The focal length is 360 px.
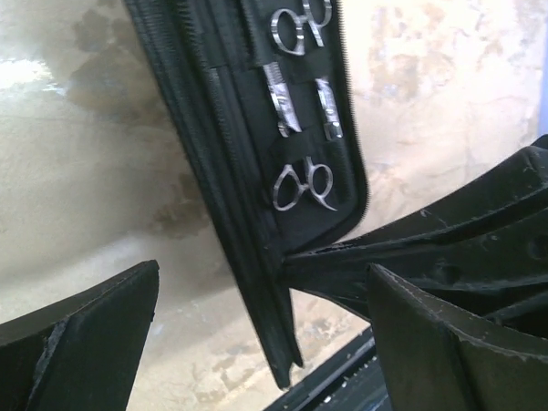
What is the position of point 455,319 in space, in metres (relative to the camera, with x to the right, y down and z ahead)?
(0.044, 0.028, 0.085)

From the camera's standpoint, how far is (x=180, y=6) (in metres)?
0.184

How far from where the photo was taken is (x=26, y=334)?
0.075 metres

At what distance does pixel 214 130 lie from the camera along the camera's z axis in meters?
0.193

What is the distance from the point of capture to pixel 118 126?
18.8 centimetres

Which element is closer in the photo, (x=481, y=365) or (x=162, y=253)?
(x=481, y=365)

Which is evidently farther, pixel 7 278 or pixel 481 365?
pixel 7 278

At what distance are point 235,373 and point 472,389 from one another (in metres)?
0.231

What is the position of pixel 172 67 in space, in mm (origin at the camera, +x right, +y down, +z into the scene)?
(-52, -70, 183)

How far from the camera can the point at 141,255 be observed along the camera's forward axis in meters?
0.208

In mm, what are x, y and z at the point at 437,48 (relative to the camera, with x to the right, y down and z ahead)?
(160, -154, 346)

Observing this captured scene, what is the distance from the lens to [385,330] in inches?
4.69

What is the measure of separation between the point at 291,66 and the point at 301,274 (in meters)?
0.141

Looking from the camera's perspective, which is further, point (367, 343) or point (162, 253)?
point (367, 343)

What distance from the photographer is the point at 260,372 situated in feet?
0.927

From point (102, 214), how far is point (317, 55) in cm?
16.9

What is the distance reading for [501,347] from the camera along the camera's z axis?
0.064 metres

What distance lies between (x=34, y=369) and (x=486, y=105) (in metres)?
0.497

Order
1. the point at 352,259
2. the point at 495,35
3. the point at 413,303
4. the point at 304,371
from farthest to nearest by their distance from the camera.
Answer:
the point at 495,35 → the point at 304,371 → the point at 352,259 → the point at 413,303

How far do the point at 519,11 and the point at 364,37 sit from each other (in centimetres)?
29.5

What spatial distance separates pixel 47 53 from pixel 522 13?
526mm

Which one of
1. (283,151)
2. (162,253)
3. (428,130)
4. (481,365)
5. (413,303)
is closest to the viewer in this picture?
(481,365)

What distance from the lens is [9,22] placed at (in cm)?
15.5
